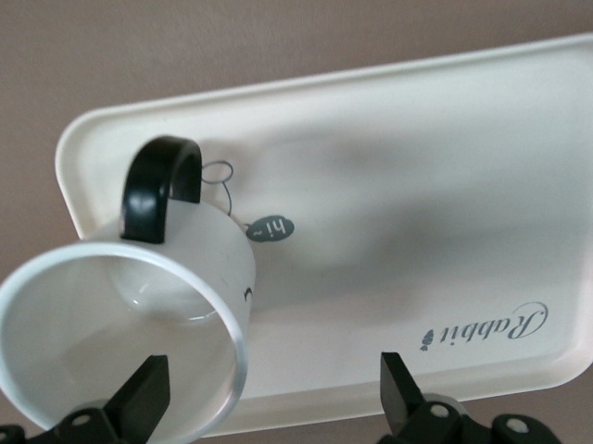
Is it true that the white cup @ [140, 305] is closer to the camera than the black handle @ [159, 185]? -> No
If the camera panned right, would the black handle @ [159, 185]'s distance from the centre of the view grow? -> Yes
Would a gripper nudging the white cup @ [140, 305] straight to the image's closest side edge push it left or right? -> Left
